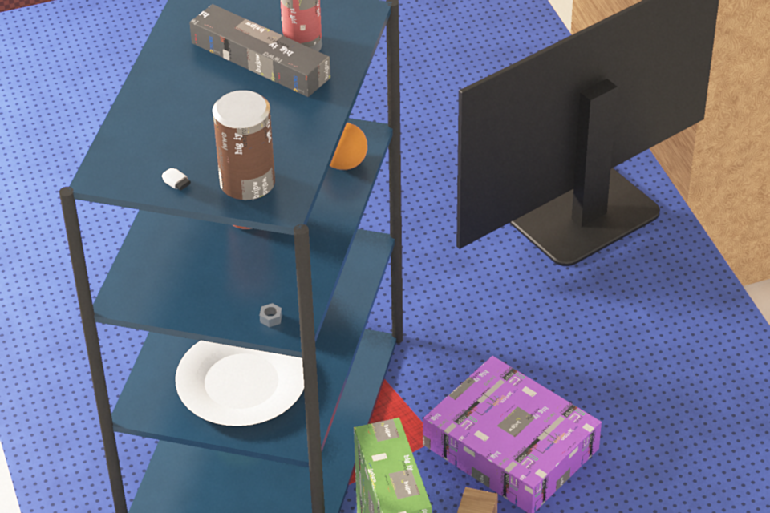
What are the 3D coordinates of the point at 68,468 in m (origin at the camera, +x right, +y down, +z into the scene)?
(-0.465, 0.312, 2.950)

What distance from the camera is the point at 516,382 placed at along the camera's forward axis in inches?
117.03

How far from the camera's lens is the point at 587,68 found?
3.088m

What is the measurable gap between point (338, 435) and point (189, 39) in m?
0.680

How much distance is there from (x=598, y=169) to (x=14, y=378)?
0.978 m

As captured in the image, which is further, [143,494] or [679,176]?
[679,176]

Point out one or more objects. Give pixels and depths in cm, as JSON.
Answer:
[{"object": "can", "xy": [244, 145], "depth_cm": 232.7}, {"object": "nut", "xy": [269, 311], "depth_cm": 255.2}]

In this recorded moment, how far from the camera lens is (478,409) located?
2937mm

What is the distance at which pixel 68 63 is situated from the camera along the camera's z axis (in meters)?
3.623

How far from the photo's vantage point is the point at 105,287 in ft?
8.515

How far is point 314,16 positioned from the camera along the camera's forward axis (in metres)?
2.547

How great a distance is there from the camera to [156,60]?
2585 mm

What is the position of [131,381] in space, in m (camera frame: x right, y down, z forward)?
(-0.350, 0.173, 2.766)

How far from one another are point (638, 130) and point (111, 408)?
96.2 cm

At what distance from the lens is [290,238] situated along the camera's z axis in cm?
265.5

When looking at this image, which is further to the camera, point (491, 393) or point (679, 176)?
point (679, 176)

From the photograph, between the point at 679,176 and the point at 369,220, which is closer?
the point at 369,220

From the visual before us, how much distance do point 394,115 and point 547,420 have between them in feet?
1.655
